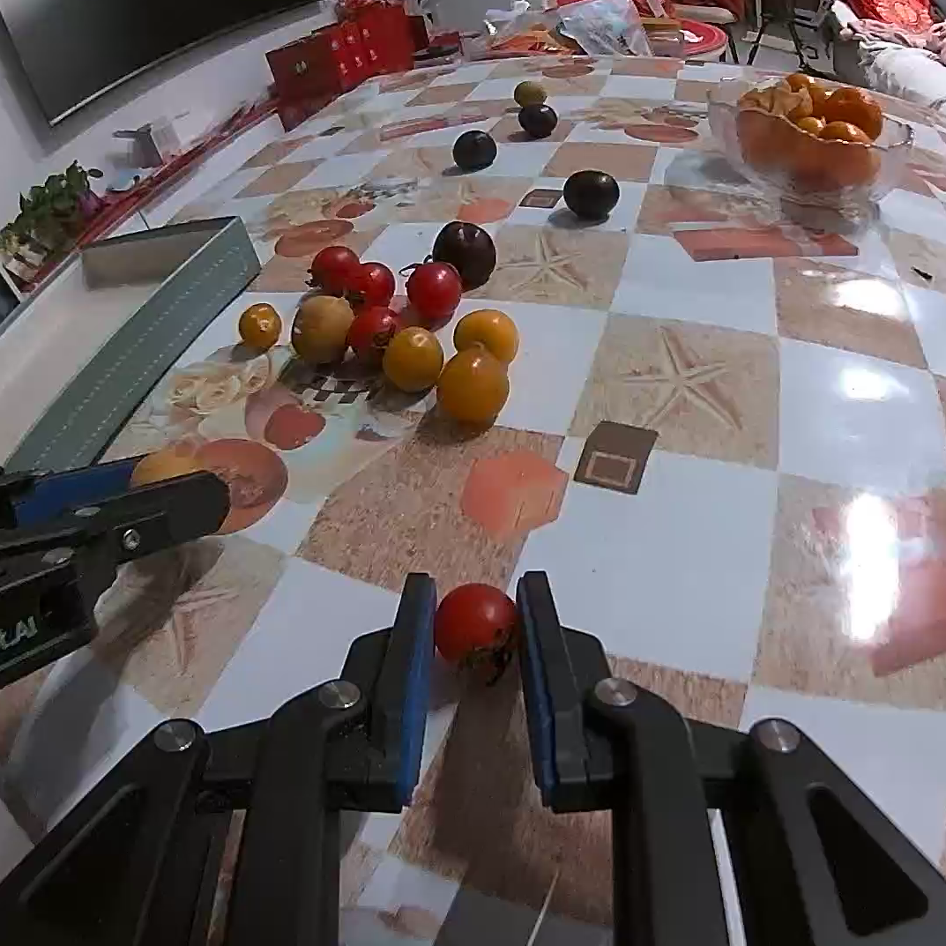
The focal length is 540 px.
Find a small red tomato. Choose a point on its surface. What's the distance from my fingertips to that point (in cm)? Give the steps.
Where the fingertips would meet: at (477, 605), depth ~ 12.9 cm
Small red tomato: at (434, 284), depth ~ 20.0 cm
Ahead = object depth - fingertip depth = 20.0 - 12.9 = 7.1 cm
Right of the fingertips ~ -1.6 cm
Down from the fingertips ~ -10.2 cm
Straight-line distance = sqrt(ahead**2 + right**2 + down**2) = sqrt(7.1**2 + (-1.6)**2 + (-10.2)**2) = 12.5 cm
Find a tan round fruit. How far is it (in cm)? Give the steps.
Pixel: (321, 320)
Opposite edges: (313, 363), (328, 295)
Span in the image = sqrt((328 - 313)**2 + (363 - 295)**2) = 70 px
Physical span ~ 2.7 cm
Depth = focal length * physical span / span in the image = 540 * 2.7 / 70 = 20.8 cm
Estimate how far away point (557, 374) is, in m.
0.180
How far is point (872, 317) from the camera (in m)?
0.169
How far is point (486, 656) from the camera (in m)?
0.107
